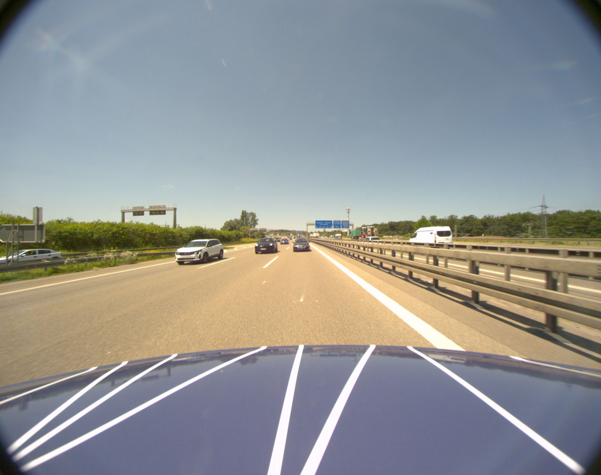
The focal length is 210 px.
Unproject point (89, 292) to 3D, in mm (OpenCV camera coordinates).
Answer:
(-7307, 1812, 7254)

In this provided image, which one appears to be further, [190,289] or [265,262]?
[265,262]

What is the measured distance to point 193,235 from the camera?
49.5m

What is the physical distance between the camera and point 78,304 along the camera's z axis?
5.87 m

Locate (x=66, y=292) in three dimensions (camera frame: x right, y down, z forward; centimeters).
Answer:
(-816, 184, 733)

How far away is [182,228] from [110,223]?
60.1 ft

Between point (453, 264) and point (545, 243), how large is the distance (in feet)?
101

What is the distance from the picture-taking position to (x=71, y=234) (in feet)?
86.1

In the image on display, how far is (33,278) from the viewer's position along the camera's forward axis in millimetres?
9775

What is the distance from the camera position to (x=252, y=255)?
2072 cm

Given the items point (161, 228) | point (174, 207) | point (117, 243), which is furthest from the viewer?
point (174, 207)

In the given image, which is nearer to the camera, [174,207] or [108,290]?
[108,290]

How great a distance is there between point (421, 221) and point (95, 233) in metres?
66.7

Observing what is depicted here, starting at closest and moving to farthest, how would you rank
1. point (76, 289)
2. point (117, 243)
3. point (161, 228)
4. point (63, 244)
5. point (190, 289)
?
point (190, 289) < point (76, 289) < point (63, 244) < point (117, 243) < point (161, 228)

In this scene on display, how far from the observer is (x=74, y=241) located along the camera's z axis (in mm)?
26416

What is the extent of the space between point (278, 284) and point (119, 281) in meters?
7.16

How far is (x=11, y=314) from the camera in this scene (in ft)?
17.0

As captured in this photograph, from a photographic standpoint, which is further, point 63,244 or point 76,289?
point 63,244

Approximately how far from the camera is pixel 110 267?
13706 millimetres

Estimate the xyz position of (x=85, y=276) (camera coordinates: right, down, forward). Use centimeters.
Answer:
(-1119, 189, 1093)

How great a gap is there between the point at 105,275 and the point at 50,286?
8.34ft

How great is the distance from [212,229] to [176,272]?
48445mm

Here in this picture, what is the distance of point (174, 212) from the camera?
2115 inches
